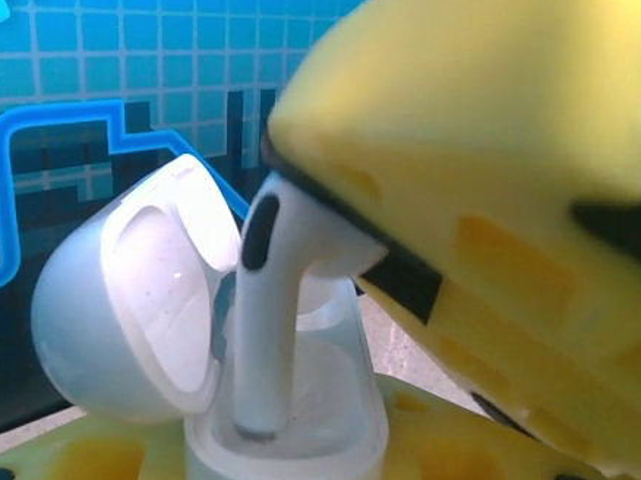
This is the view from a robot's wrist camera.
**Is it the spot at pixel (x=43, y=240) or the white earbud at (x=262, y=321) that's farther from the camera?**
The spot at pixel (x=43, y=240) is farther.

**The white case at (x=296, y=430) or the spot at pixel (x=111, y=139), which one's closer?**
The white case at (x=296, y=430) is the nearer one.

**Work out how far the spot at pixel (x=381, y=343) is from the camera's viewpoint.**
Approximately 0.711 meters.

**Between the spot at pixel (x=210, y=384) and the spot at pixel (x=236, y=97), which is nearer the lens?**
It's the spot at pixel (x=210, y=384).

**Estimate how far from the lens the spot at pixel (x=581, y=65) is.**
It's about 0.030 meters away.

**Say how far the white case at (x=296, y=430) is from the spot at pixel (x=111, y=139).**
I get 0.489 meters.

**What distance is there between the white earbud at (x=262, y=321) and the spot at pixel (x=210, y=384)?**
Roughly 0.011 meters in a straight line.

